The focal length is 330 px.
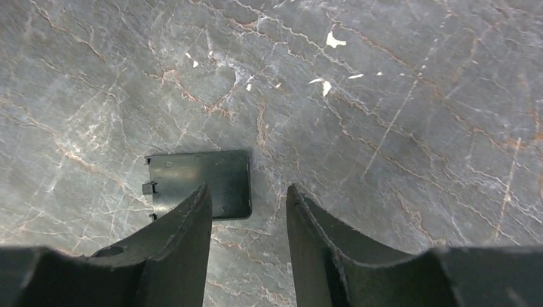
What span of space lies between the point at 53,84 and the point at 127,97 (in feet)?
0.132

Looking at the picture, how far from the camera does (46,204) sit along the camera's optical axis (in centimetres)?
17.7

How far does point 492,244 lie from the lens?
0.203 meters

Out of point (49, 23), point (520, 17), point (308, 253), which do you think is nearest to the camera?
point (308, 253)

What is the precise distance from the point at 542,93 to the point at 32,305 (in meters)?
0.244

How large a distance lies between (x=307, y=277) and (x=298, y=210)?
0.025m

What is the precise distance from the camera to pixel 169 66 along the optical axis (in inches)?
6.78

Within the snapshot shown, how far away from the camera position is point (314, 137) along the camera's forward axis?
184 millimetres

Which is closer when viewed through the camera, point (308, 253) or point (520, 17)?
point (308, 253)

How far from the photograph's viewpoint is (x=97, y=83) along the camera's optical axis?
0.558ft

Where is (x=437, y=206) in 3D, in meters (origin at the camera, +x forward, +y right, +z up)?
(0.197, 0.097, -0.031)

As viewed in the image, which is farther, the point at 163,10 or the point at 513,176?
the point at 513,176

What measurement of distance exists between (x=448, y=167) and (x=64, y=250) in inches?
8.97

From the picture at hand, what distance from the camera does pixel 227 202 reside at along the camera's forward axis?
0.599ft

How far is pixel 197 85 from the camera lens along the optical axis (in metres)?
0.175

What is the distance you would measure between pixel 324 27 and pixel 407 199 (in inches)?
4.28

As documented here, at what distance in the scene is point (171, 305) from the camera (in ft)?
0.229

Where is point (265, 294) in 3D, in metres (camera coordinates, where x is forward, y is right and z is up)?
(0.196, -0.004, -0.085)

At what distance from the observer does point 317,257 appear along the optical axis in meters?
0.075

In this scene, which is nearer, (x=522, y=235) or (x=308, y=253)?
(x=308, y=253)

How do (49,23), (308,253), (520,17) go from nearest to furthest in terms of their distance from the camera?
(308,253) → (49,23) → (520,17)

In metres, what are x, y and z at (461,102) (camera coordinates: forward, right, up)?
(0.188, 0.106, 0.029)

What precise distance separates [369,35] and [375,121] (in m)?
0.047
